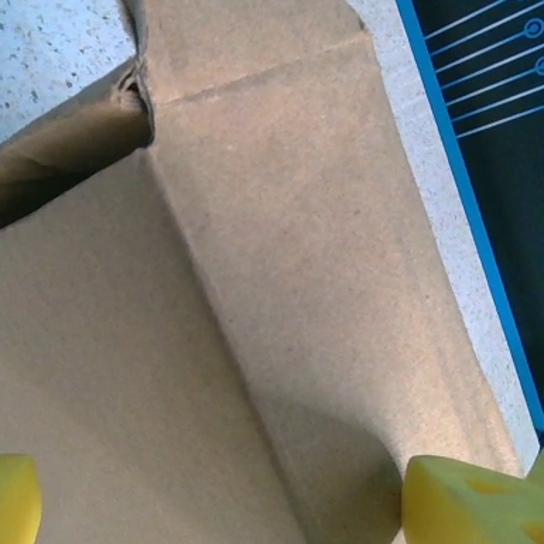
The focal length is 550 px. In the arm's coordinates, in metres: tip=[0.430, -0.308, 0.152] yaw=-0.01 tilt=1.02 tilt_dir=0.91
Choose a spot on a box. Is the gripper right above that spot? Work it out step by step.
Box: at (225, 226)
Going straight down, the gripper lands at: (217, 483)
Offset right in the picture ≈ -0.016 m
Offset up in the picture ≈ 0.037 m
Picture right, in the arm's axes = (cos(yaw), sin(yaw)) = (cos(-0.01), sin(-0.01)) = (1.000, -0.010)
Picture up, in the arm's axes = (-sin(yaw), cos(yaw)) = (0.010, 1.000)
Move = offset right · picture right + offset up · picture up = -0.016 · (1.000, -0.010) + 0.037 · (0.010, 1.000) = (-0.016, 0.037) m
Goal = tip + move = (0.430, -0.308) + (-0.016, 0.037) = (0.414, -0.271) m
Distance to move = √((-0.016)² + 0.037²) = 0.040 m
Lined up (within 0.02 m)? 0.040 ≥ 0.02, so no
